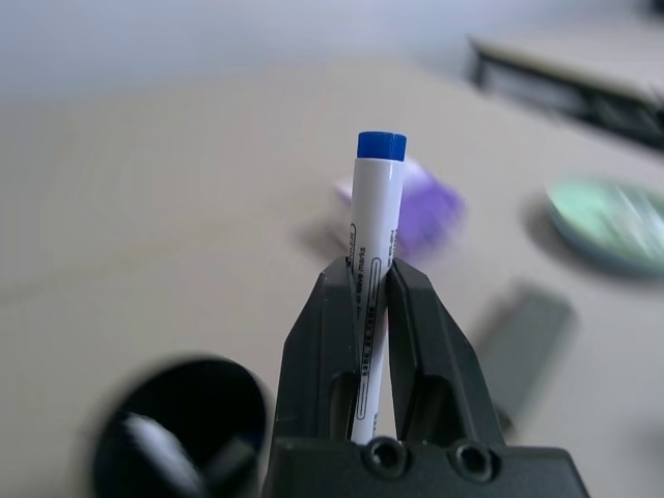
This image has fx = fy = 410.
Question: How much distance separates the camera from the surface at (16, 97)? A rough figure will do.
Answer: 30 in

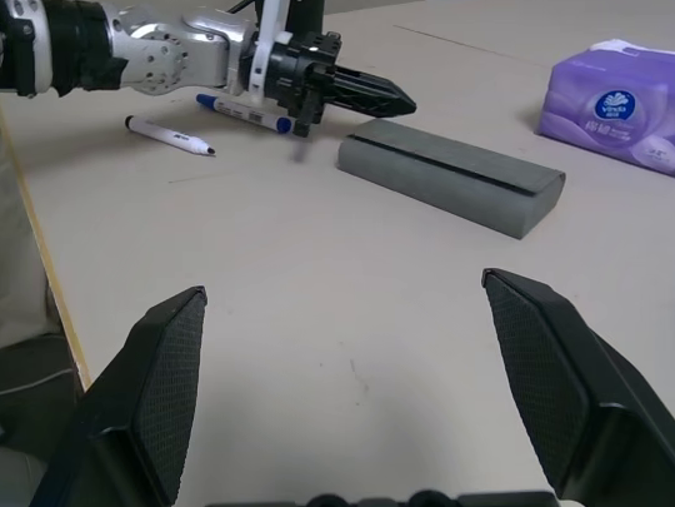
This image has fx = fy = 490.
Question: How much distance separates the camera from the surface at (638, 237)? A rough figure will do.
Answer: 13 in

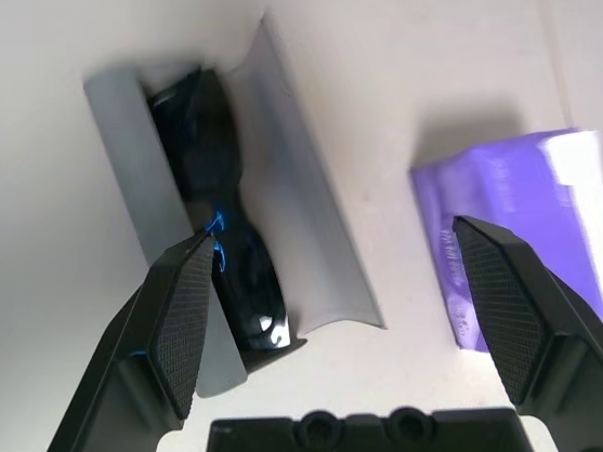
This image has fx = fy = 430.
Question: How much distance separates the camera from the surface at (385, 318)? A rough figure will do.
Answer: 10 in

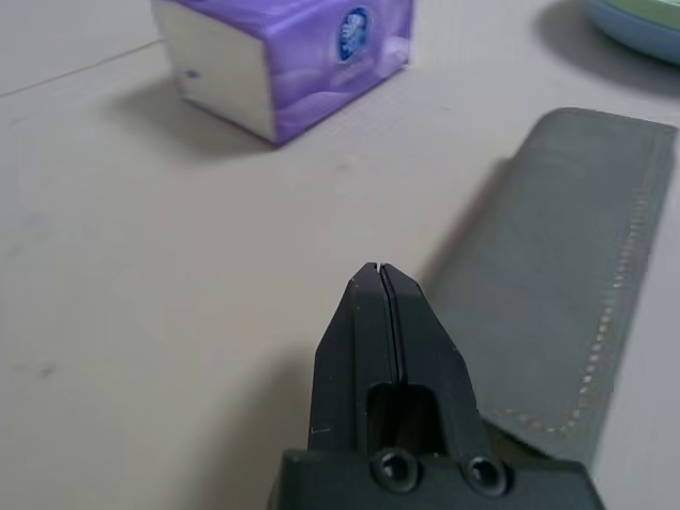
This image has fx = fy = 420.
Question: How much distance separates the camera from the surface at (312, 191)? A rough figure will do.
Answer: 8 in

